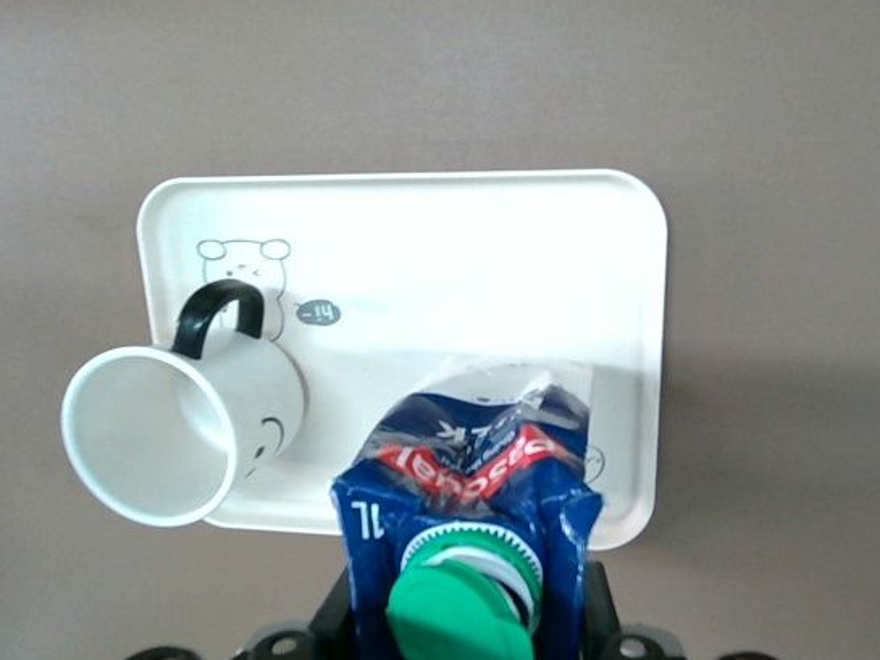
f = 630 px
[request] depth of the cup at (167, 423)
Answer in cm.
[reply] The camera is separated from the cup at (167, 423) by 37 centimeters.
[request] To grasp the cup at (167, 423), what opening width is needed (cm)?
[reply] In reality, the cup at (167, 423) is 8 centimeters wide.
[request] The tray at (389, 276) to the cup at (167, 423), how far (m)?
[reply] The direct distance between the tray at (389, 276) and the cup at (167, 423) works out to 0.16 meters.
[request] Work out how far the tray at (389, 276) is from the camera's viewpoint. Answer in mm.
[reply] In camera coordinates, the tray at (389, 276) has a depth of 369 millimeters.
